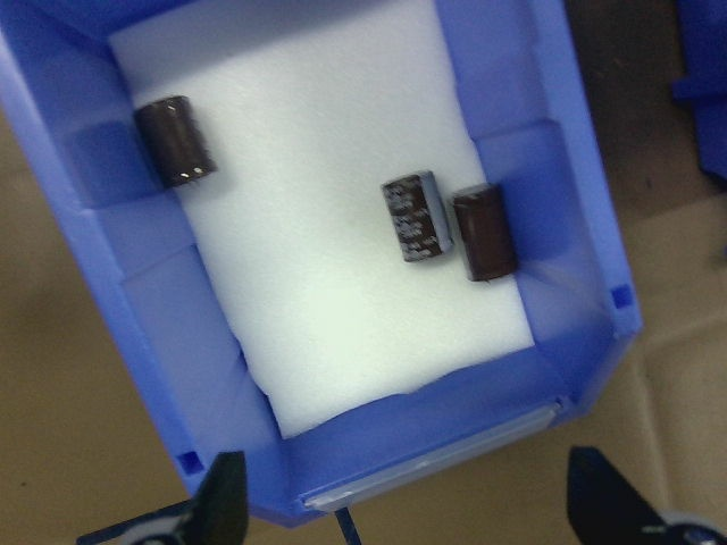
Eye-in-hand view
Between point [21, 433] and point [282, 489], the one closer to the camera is point [282, 489].
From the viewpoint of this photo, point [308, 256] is 0.325 m away.
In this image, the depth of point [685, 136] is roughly 0.348 m.
